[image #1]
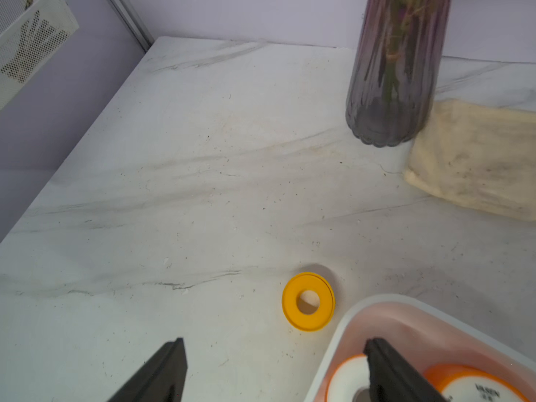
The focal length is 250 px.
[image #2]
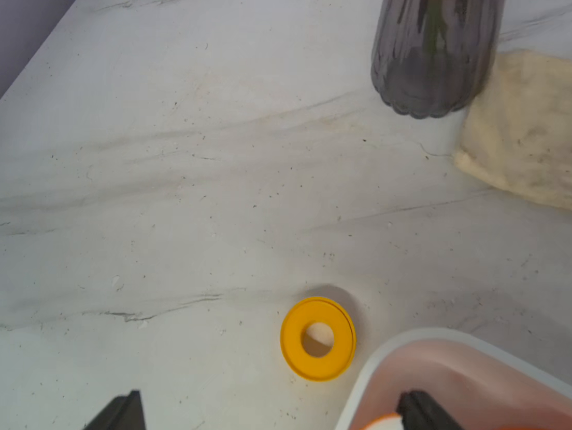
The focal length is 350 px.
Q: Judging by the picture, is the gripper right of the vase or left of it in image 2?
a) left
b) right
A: a)
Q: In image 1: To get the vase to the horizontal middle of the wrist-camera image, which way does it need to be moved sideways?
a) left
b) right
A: a)
